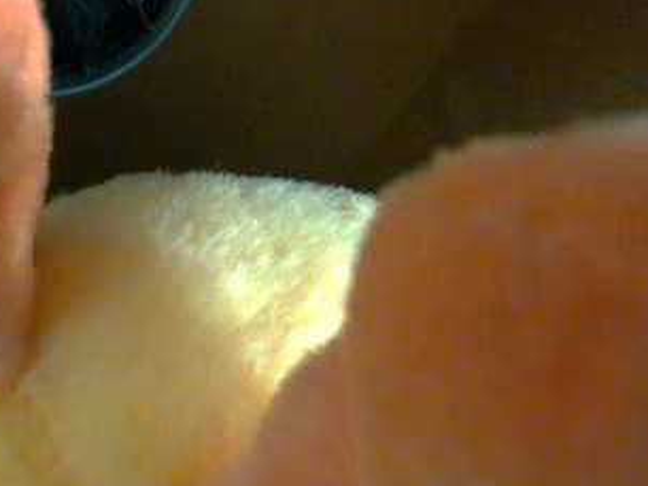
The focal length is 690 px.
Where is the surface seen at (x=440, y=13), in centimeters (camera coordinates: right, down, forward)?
(2.3, -4.6, 14.4)

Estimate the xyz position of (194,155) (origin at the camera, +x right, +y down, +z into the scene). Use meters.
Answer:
(-0.027, -0.018, 0.141)

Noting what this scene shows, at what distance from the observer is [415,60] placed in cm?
14.7

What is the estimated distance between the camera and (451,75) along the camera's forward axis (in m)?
0.151

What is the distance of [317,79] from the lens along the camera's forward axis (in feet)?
0.469

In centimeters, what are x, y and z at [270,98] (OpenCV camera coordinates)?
(-1.1, -3.0, 14.1)

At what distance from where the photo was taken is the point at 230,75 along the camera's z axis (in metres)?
0.136

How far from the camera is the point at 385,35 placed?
14.2 centimetres

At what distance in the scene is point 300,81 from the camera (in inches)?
5.58

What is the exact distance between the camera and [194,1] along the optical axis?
12.7cm

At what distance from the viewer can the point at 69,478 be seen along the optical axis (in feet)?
0.251

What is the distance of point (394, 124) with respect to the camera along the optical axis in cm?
15.3
